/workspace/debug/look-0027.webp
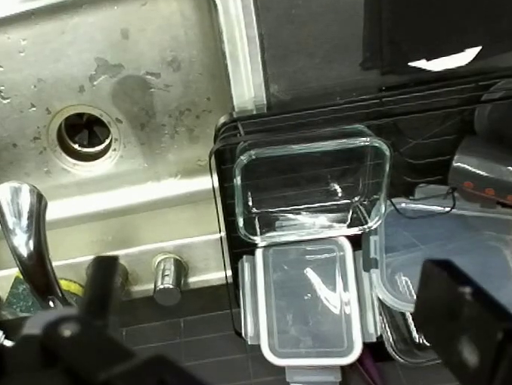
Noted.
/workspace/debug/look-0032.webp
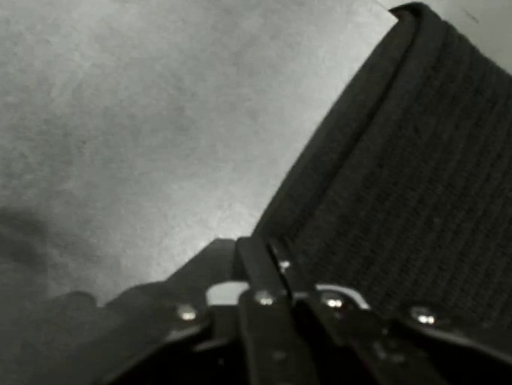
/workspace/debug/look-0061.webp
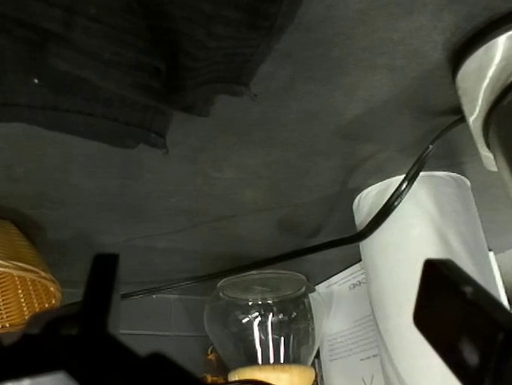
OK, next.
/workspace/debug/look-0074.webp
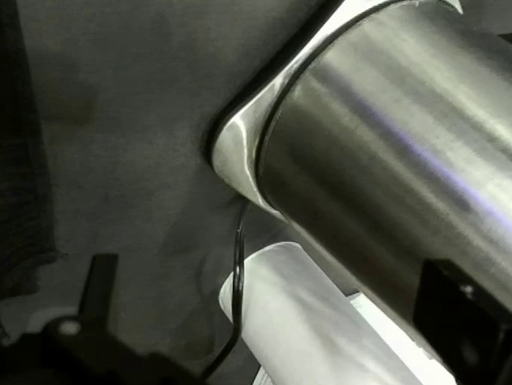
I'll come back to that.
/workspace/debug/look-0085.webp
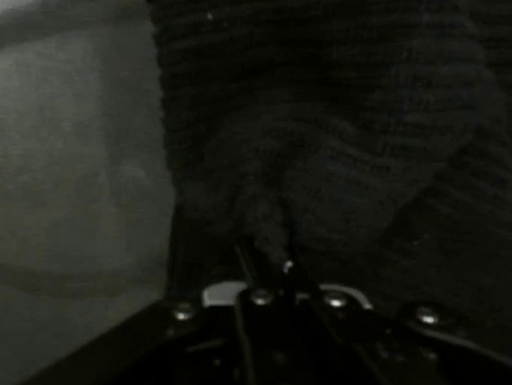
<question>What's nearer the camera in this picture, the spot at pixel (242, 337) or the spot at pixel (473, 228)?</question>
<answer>The spot at pixel (242, 337)</answer>
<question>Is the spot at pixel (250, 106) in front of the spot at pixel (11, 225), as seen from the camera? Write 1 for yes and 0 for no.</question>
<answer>1</answer>
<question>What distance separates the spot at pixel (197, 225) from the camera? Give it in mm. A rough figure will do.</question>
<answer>162 millimeters</answer>
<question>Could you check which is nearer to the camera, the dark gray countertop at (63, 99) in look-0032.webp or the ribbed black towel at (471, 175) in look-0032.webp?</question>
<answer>The dark gray countertop</answer>
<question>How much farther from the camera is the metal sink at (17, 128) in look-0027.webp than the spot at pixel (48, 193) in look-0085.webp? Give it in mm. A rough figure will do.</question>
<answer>622 millimeters</answer>
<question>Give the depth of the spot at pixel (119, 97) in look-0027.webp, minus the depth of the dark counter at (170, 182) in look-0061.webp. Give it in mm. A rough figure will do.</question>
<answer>430 millimeters</answer>
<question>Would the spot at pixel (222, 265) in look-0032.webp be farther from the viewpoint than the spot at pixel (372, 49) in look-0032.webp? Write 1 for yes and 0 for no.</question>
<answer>0</answer>
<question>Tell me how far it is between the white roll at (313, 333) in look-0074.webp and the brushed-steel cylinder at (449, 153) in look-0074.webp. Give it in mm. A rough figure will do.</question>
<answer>178 millimeters</answer>
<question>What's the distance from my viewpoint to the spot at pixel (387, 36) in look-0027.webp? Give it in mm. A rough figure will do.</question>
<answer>687 millimeters</answer>
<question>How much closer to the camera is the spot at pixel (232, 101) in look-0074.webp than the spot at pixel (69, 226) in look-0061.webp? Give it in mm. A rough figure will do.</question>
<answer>129 millimeters</answer>
